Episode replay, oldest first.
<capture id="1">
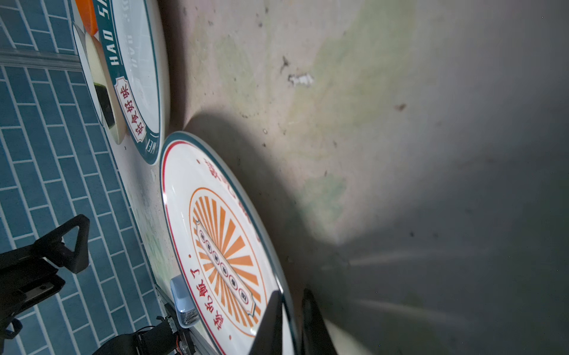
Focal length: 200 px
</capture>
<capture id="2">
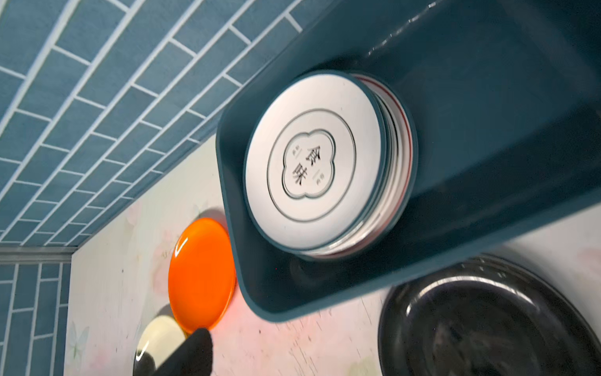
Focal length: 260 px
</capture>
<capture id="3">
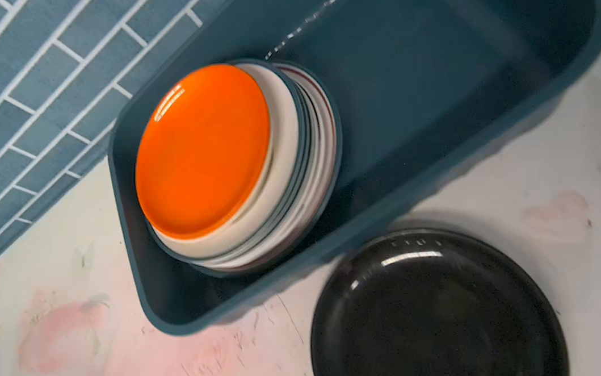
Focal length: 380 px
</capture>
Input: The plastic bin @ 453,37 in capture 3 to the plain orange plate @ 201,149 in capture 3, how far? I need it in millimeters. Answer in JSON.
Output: {"answer_mm": 223}
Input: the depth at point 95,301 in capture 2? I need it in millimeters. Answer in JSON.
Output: {"answer_mm": 622}
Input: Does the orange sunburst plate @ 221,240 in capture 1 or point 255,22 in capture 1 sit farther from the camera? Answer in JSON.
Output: {"answer": "orange sunburst plate @ 221,240 in capture 1"}
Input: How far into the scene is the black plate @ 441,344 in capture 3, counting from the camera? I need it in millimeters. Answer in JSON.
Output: {"answer_mm": 265}
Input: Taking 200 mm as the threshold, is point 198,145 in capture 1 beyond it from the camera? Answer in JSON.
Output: {"answer": false}
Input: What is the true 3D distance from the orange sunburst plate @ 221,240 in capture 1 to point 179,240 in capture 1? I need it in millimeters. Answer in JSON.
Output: {"answer_mm": 87}
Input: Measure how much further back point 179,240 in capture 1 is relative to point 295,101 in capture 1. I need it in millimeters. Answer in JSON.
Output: {"answer_mm": 126}
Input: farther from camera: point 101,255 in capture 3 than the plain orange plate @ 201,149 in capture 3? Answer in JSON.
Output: {"answer": true}
